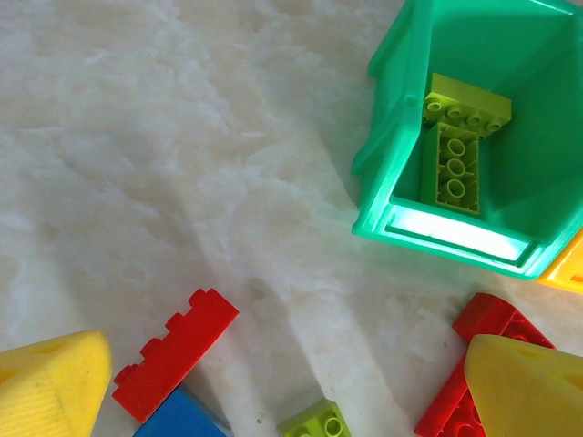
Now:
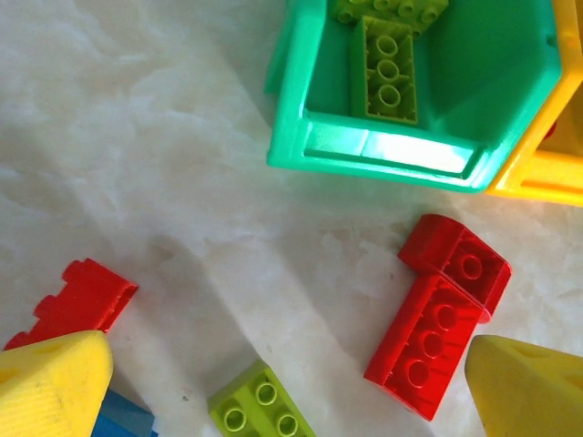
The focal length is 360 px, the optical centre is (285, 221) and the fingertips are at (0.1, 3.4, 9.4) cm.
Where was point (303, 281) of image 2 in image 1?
[367, 335]
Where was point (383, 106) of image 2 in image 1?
[450, 196]
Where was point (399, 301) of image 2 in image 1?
[451, 368]
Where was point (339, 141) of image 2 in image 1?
[414, 222]
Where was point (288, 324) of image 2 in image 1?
[351, 371]
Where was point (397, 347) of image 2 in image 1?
[449, 409]
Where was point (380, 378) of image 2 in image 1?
[431, 434]
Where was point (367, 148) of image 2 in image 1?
[436, 231]
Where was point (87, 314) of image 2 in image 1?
[208, 333]
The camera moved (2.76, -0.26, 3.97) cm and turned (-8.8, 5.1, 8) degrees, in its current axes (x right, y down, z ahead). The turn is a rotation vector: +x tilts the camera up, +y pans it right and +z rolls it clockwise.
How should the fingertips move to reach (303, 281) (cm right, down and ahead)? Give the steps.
Same point in image 1: (367, 335)
Lens distortion: small
Corrected for the turn = (367, 335) rotated by (8.8, -5.1, -8) degrees = (342, 266)
Disparity in x = 342 - 303 = 39 px
Pixels from centre = 342 - 285 = 57 px
Depth = (focal length * move right - pixels from centre * move ahead) / disparity = (360 * 2.76 - 57 * 3.97) / 39 = (993.6 - 226.29) / 39 = 767.31 / 39 = 19.7 cm
Right of the camera = (x - centre x) * depth / focal length = (303 - 285) * 19.7 / 360 = 1.0 cm
Down from the camera = (y - centre y) * depth / focal length = (281 - 221) * 19.7 / 360 = 3.3 cm
From the fingertips = (right, down, depth) - fingertips = (1.0, 3.3, 19.7) - (0.1, 3.4, 9.4) = (0.9, -0.1, 10.3) cm
Between the fingers? no
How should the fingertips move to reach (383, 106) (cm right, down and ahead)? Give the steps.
Same point in image 1: (450, 196)
Lens distortion: small
Corrected for the turn = (450, 196) rotated by (8.8, -5.1, -8) degrees = (408, 121)
Disparity in x = 408 - 383 = 25 px
Pixels from centre = 408 - 285 = 123 px
Depth = (focal length * move right - pixels from centre * move ahead) / disparity = (360 * 2.76 - 123 * 3.97) / 25 = (993.6 - 488.31) / 25 = 505.29 / 25 = 20.2 cm
Right of the camera = (x - centre x) * depth / focal length = (383 - 285) * 20.2 / 360 = 5.5 cm
Down from the camera = (y - centre y) * depth / focal length = (106 - 221) * 20.2 / 360 = -6.5 cm
From the fingertips = (right, down, depth) - fingertips = (5.5, -6.5, 20.2) - (0.1, 3.4, 9.4) = (5.4, -9.9, 10.8) cm
Between the fingers? no
